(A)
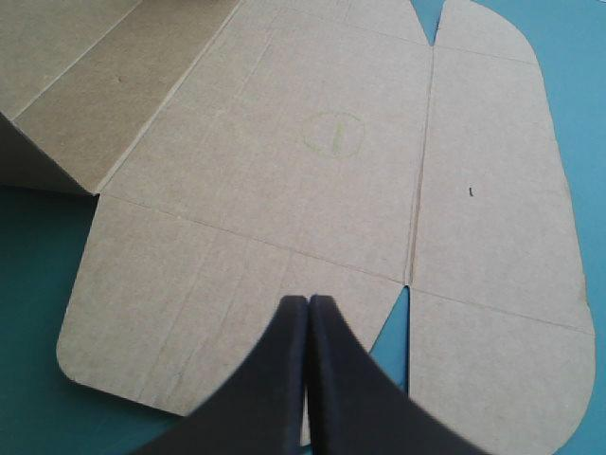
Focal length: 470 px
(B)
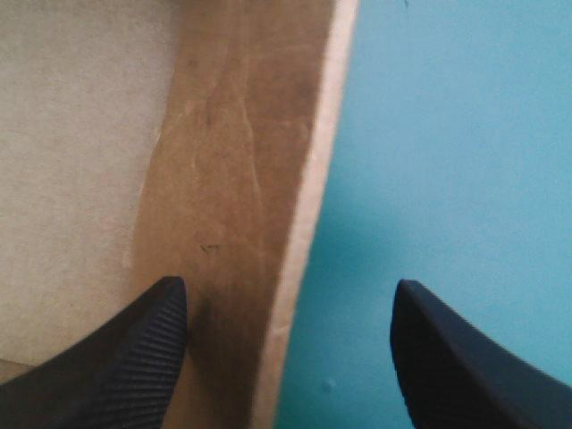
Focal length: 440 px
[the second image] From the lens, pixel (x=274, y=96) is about 105 millimetres away.
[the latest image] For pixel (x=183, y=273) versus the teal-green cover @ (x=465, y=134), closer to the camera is pixel (x=183, y=273).
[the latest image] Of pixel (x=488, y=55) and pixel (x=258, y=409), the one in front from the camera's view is pixel (x=258, y=409).
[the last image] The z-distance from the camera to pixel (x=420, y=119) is 189 millimetres.
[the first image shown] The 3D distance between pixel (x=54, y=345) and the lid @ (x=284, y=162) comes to 168 millimetres.
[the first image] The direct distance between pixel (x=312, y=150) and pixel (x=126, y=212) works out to 127 millimetres.
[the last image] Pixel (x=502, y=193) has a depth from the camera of 188 millimetres.
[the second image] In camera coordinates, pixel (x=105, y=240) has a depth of 192 millimetres.
